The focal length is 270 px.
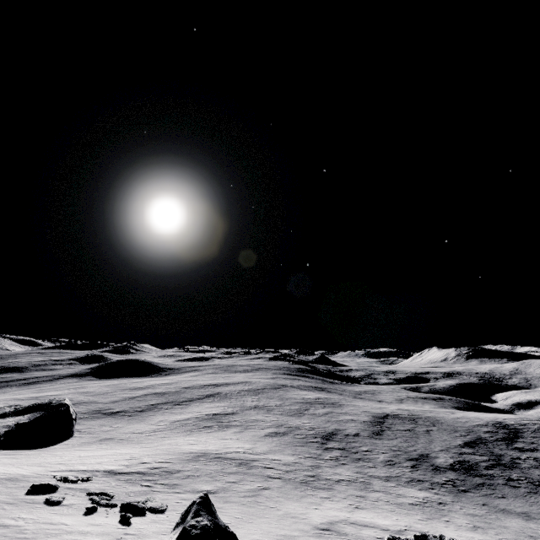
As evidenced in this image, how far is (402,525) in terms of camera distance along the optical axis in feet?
56.2

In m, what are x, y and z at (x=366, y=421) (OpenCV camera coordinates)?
(16.77, 26.29, 46.88)

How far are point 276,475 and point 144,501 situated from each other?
12040 mm

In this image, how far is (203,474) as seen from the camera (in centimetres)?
2134

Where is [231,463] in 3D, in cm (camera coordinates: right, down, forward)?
(-350, 1765, 2461)

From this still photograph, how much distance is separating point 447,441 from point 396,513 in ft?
86.0

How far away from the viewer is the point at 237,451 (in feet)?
94.9

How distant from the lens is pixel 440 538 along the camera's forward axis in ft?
39.0

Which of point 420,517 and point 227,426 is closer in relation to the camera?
point 420,517

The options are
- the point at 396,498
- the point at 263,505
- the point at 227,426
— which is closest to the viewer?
the point at 263,505

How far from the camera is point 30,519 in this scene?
11023mm

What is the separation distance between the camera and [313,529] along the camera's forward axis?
14.4 meters

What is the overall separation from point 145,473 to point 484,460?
3812cm

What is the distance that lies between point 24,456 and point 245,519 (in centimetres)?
2397

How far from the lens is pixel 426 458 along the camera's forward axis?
107ft

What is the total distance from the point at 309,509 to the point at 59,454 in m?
25.4

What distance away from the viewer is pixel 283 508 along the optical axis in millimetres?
16859

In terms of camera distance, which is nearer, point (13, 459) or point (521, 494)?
point (13, 459)

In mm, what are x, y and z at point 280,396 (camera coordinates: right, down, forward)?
(2659, 32011, 68062)

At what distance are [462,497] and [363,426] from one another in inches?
805

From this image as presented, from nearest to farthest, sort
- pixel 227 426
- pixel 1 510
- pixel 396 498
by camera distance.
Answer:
pixel 1 510 < pixel 396 498 < pixel 227 426

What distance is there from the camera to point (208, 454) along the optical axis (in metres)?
27.0

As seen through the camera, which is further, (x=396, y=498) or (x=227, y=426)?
(x=227, y=426)
